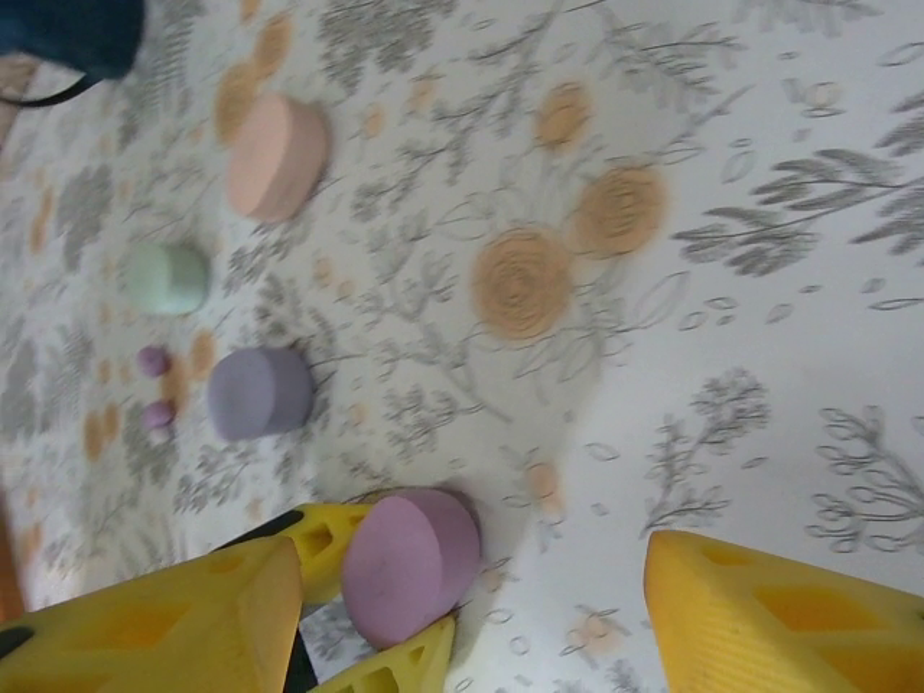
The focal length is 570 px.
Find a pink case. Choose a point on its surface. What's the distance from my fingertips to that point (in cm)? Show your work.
Where the fingertips would meet: at (473, 560), depth ≈ 9.3 cm
Pink case: at (280, 150), depth ≈ 23.8 cm
Ahead = object depth - fingertip depth = 23.8 - 9.3 = 14.5 cm
Right of the fingertips ≈ -8.0 cm
Down from the fingertips ≈ -11.8 cm
Total distance = √(ahead² + right² + down²) = √(14.5² + (-8.0)² + (-11.8)²) = 20.3 cm
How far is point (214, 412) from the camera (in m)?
0.266
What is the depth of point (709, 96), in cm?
15.4
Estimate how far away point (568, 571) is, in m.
0.178
